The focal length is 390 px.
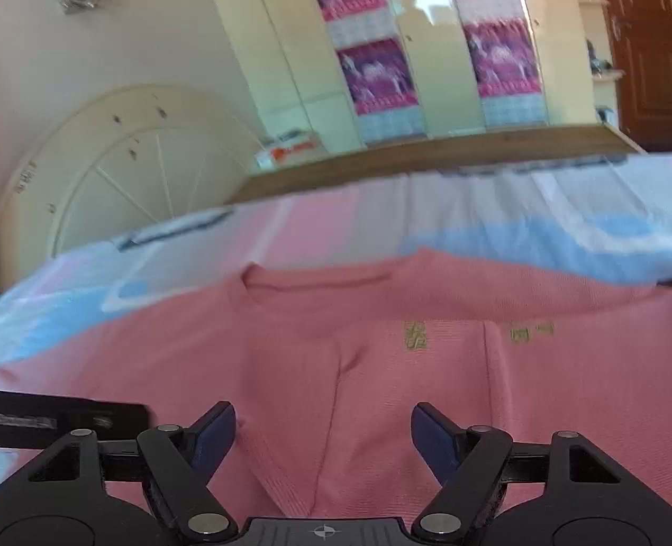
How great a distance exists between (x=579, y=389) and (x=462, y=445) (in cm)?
12.6

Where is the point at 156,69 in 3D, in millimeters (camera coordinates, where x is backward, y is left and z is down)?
(-1540, 829, -986)

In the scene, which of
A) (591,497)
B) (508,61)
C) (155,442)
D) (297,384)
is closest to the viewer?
(591,497)

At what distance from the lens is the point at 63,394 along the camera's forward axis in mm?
320

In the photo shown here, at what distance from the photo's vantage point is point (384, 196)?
446mm

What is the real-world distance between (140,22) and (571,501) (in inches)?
83.03

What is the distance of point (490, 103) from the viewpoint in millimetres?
2034

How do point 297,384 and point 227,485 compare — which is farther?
point 297,384

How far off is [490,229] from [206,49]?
2.185 meters

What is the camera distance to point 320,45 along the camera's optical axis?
6.780 feet

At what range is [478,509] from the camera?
57mm

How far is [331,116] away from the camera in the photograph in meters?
2.311

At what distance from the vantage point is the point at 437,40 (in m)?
1.907

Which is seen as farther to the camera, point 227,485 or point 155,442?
point 227,485

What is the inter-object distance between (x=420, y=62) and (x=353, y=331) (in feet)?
7.252

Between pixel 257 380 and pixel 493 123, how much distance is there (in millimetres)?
2314

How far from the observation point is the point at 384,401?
7.95 inches

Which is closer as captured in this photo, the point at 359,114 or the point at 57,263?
the point at 57,263

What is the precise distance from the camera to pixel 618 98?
206.2 cm

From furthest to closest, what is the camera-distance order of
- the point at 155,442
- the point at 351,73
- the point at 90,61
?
1. the point at 351,73
2. the point at 90,61
3. the point at 155,442

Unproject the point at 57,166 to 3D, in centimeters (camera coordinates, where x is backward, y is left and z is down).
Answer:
(-103.6, 91.3, -38.4)

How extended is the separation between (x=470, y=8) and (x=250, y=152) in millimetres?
1539

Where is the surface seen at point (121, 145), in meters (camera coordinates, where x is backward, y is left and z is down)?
(-1.306, 0.816, -0.514)
